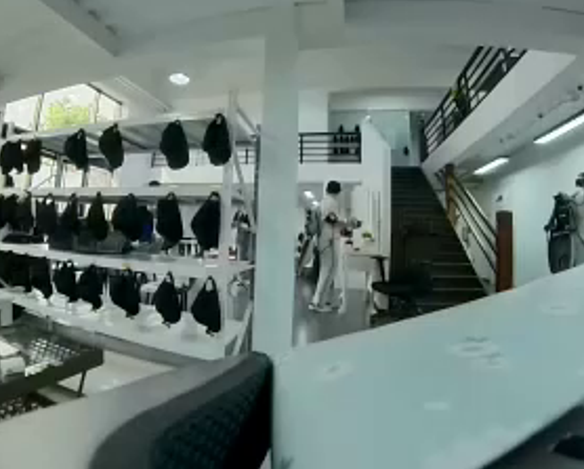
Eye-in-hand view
Seen from the camera, pixel (408, 76) lies at a depth of 22.8 feet.
From the look of it, pixel (200, 350) is 5.1 feet from the camera.
Pixel (38, 400) and pixel (408, 76) are 27.6 feet apart.
The distance from the camera to pixel (498, 261) is 11.6 feet.
When pixel (38, 400) and pixel (59, 43) are compared by camera distance, the farther is pixel (59, 43).
